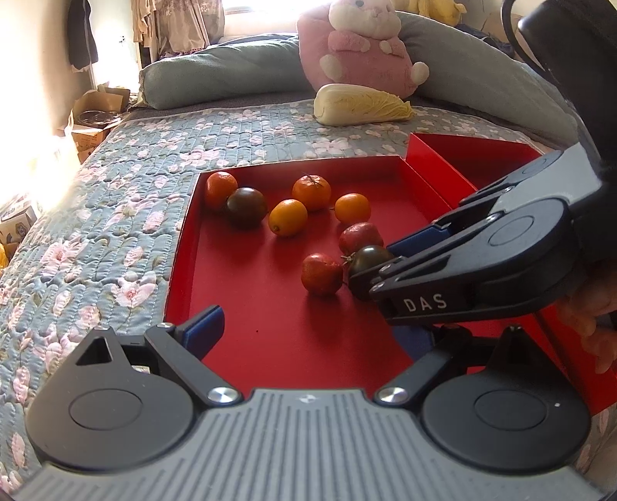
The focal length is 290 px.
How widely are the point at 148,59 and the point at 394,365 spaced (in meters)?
2.343

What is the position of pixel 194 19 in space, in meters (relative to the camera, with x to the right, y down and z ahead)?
(-0.856, -1.668, 1.548)

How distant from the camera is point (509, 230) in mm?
80

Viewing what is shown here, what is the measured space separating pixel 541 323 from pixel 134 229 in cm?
37.6

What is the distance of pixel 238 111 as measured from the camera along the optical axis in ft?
1.943

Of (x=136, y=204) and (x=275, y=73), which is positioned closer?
(x=136, y=204)

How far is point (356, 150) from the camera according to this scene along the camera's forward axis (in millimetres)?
419

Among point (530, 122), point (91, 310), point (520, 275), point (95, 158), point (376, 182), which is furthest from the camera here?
point (530, 122)

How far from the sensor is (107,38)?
4.508 ft

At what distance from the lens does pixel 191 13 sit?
150.8cm

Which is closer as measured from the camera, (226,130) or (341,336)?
(341,336)

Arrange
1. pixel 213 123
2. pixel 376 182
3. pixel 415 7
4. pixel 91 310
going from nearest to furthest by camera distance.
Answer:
pixel 91 310 < pixel 376 182 < pixel 213 123 < pixel 415 7

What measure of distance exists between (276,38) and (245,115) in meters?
0.454

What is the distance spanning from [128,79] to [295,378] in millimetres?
2493

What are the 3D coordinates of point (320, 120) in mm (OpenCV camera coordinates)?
(21, -232, 514)

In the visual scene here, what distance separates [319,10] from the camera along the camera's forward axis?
568mm

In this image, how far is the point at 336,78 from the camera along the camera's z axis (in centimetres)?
57.5

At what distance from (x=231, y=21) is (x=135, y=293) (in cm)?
239.5

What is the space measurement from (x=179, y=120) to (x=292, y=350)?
0.583 m

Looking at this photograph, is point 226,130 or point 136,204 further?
point 226,130

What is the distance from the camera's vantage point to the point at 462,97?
2.204 ft

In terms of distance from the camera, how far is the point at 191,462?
0.115ft

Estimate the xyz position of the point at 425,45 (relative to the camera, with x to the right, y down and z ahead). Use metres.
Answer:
(0.346, -0.586, 0.657)
